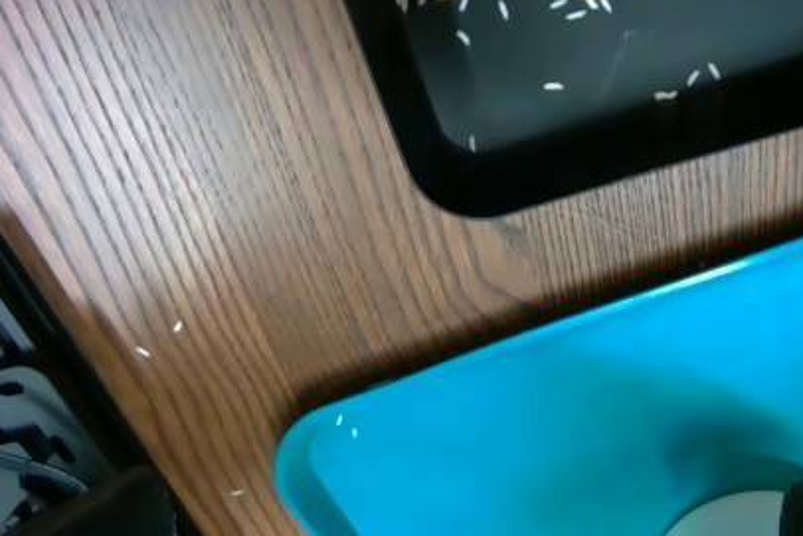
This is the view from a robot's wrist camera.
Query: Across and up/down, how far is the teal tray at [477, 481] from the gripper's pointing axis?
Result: 1 mm to the right / 166 mm down
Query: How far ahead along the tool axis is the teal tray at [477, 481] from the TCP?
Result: About 178 mm
